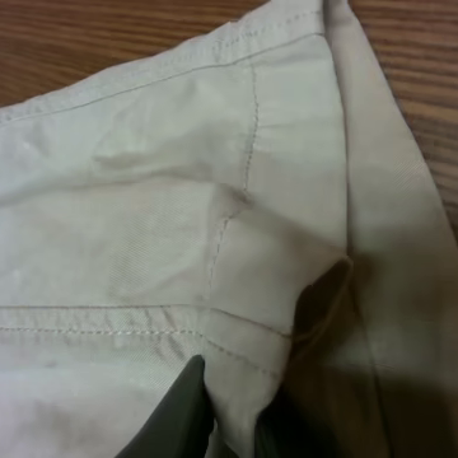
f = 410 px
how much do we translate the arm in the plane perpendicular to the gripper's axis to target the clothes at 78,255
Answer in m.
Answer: 0.053 m to the left, 0.001 m up
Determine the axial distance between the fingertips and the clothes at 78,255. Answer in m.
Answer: ~0.058 m
